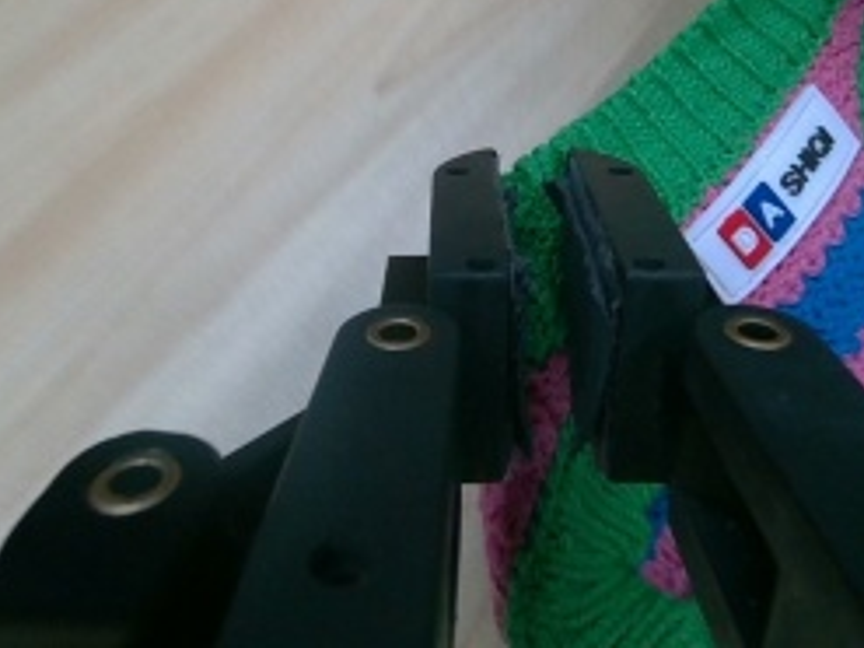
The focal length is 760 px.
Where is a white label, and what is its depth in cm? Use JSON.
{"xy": [757, 218], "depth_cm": 12.3}
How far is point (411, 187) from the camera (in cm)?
16.0
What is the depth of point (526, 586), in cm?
9.4
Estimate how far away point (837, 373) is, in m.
0.068
